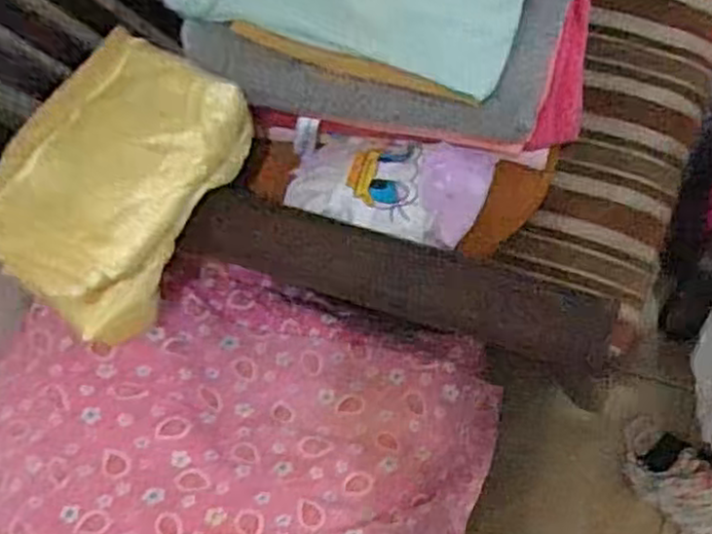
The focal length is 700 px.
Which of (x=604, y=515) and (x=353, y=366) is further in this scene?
(x=604, y=515)

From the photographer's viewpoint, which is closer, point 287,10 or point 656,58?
point 287,10

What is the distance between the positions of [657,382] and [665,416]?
59 mm

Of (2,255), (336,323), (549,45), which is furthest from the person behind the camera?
(336,323)

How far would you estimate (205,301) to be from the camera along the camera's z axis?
820 mm

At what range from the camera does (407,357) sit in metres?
0.762

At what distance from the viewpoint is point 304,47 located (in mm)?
681

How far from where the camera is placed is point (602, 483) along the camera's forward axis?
43.79 inches

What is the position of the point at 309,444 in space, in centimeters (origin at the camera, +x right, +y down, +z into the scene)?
(-4.5, 17.8, 71.2)

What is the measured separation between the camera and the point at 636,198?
769mm

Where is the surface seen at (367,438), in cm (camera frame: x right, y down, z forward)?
(1.2, 17.7, 72.3)

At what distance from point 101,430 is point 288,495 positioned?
0.608 ft

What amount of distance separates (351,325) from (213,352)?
142 millimetres

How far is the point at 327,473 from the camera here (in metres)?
0.691

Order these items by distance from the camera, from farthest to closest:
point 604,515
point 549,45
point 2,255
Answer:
point 604,515, point 2,255, point 549,45

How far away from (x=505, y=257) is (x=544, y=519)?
1.979 feet

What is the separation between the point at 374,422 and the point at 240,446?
0.132m

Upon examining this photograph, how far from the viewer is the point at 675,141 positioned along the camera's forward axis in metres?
0.766

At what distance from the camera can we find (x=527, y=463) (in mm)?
1155

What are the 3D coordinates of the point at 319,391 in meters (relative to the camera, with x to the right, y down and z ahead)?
(-0.035, 0.133, 0.762)

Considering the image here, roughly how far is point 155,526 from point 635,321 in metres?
0.550

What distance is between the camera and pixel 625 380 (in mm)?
1094

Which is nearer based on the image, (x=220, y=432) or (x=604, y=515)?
(x=220, y=432)
